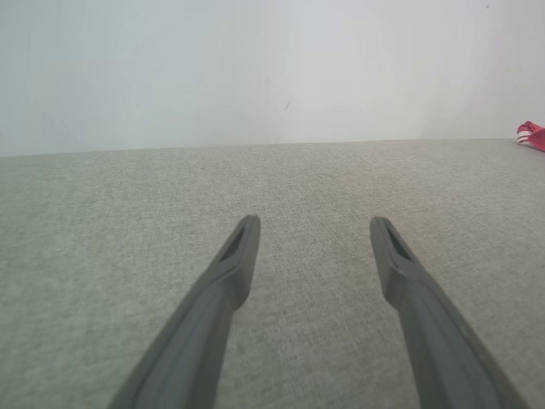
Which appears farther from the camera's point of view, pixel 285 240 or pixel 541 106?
pixel 541 106

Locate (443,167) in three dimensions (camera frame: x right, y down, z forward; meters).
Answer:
(0.160, -0.035, 0.241)

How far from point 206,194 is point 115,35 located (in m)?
0.30

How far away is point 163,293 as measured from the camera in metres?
0.10

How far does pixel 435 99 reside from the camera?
0.52m

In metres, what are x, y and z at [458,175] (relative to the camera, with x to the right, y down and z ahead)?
(0.165, -0.027, 0.225)

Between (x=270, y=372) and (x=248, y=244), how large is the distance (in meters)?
0.04

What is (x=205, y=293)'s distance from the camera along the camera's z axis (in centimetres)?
7.5

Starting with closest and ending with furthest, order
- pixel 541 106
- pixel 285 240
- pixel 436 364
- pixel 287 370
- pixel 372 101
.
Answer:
pixel 436 364, pixel 287 370, pixel 285 240, pixel 372 101, pixel 541 106

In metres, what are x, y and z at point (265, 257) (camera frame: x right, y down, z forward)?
(-0.003, 0.023, 0.120)

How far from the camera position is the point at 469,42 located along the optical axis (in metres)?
0.48

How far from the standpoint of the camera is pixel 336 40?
419 mm

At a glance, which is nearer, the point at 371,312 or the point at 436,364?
the point at 436,364

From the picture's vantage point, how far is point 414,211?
0.531 ft

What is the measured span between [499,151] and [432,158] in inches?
5.50

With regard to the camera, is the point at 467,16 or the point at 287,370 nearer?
the point at 287,370

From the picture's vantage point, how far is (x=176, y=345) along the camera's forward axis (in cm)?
6.3

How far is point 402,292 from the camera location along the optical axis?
0.07m

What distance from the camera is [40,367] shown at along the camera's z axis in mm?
79

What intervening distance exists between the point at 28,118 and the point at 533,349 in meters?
0.51

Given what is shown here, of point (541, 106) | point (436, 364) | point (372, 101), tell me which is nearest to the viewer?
point (436, 364)

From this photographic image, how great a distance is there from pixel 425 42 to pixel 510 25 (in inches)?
8.42

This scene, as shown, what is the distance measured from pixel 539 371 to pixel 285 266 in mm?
98
